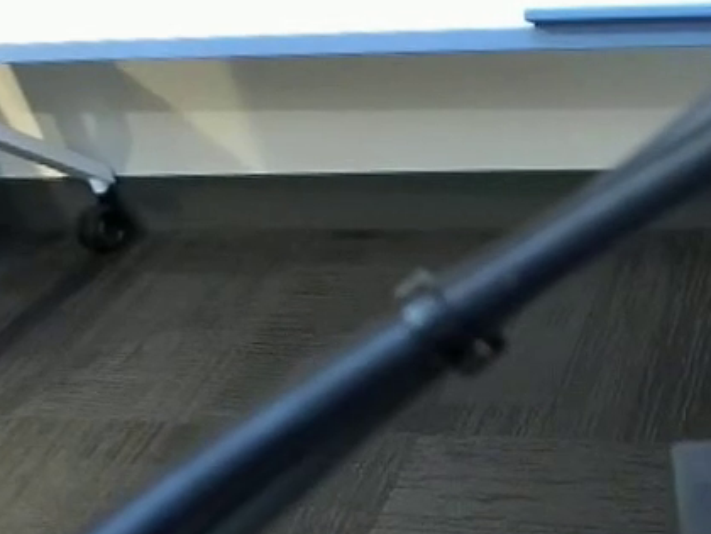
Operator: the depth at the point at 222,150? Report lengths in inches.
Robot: roughly 77.5 inches
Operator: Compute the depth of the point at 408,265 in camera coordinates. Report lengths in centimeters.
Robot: roughly 181.2 centimeters
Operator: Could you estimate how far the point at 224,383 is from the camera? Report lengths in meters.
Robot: roughly 1.676 meters
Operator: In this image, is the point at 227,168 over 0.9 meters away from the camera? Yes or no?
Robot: yes
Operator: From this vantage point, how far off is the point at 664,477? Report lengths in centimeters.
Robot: roughly 132.0 centimeters
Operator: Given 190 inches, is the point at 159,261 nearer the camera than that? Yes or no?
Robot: yes
